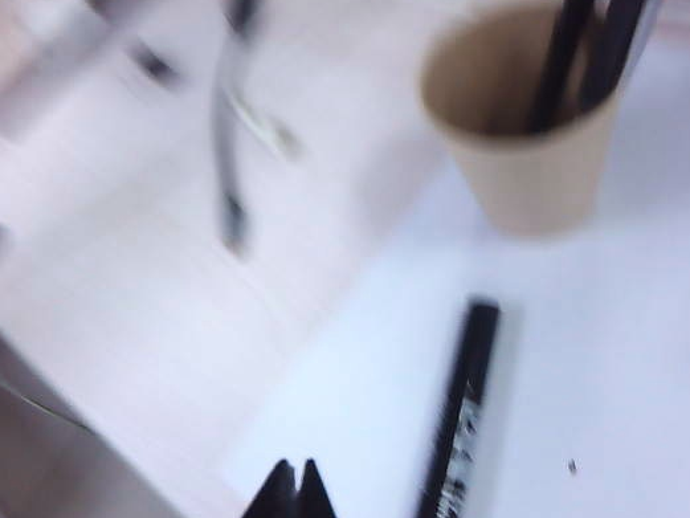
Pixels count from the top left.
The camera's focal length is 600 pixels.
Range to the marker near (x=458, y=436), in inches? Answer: roughly 9.9 inches
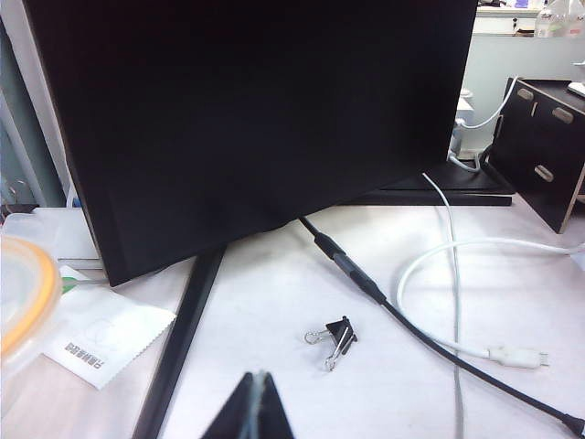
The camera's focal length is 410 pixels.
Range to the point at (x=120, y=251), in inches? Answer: roughly 11.3 inches
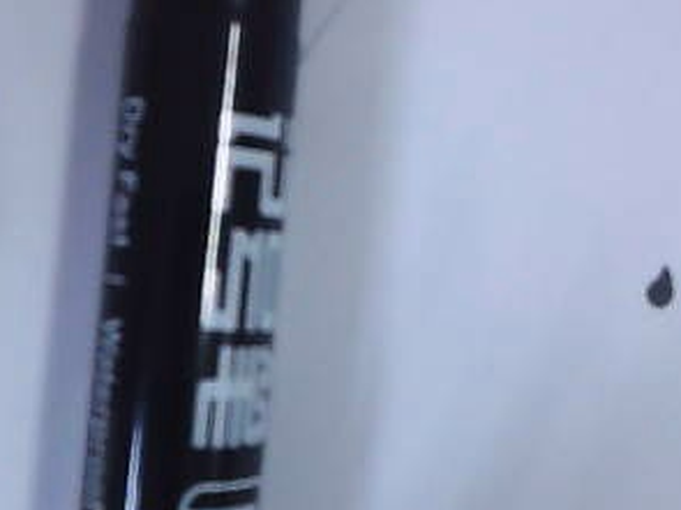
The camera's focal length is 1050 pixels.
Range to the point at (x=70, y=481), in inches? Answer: roughly 4.2 inches
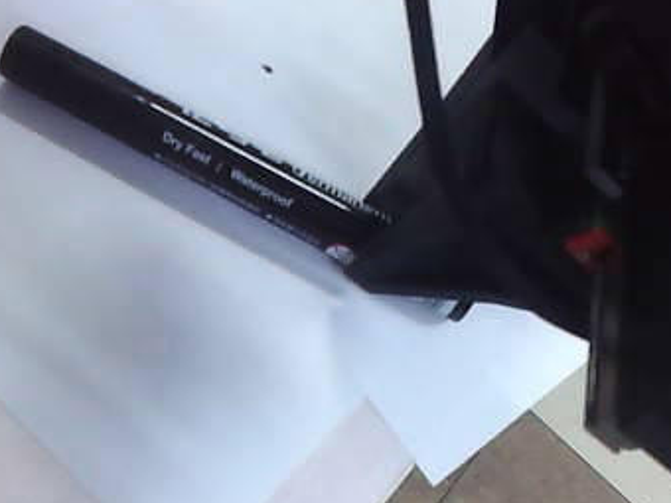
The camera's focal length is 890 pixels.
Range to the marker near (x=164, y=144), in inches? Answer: roughly 9.3 inches
